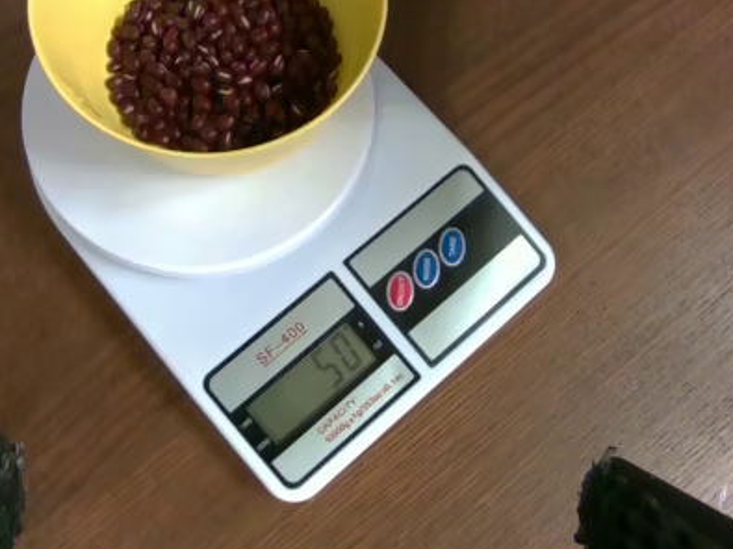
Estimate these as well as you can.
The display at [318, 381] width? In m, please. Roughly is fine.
0.02
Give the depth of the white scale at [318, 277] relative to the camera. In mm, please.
242
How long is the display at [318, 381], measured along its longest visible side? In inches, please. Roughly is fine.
2
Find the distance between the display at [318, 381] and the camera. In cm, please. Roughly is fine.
24
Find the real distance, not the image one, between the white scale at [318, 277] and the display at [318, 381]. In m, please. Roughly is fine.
0.04
